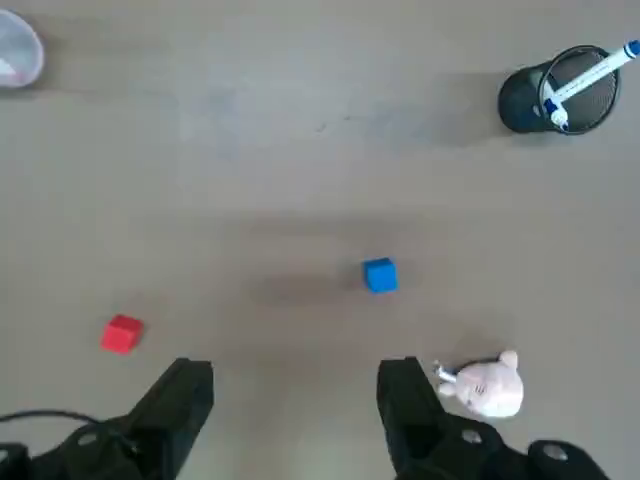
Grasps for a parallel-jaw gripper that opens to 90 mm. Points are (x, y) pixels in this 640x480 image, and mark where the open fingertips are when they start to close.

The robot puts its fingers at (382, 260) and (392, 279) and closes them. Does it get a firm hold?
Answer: No

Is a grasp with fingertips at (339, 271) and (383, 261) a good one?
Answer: No

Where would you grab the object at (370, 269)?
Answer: [[357, 276], [399, 269]]

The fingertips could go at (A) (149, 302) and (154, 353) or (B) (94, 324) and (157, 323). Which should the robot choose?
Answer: B

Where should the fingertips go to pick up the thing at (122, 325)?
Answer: [[105, 323], [147, 336]]

